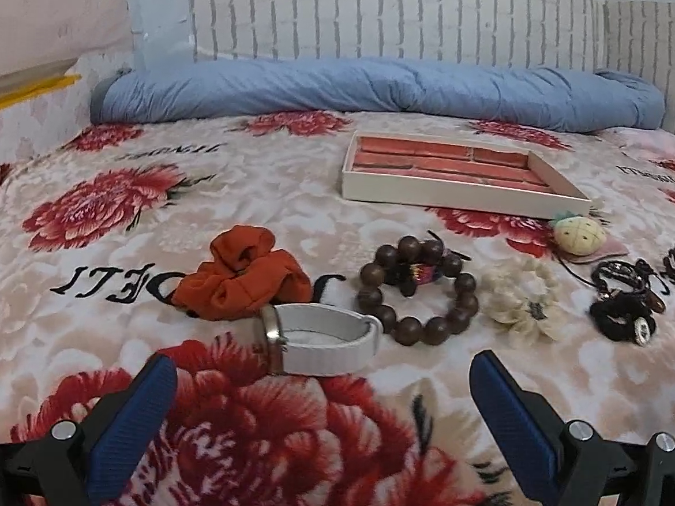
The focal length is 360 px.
[request] Pushing it away from the image centre, which direction does the orange scrunchie go: right or left? Format: JSON
[reply] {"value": "left"}
[request] Where would you grab the orange scrunchie, its right or left side, to pull it in toward the middle of the image? Format: JSON
[reply] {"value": "right"}
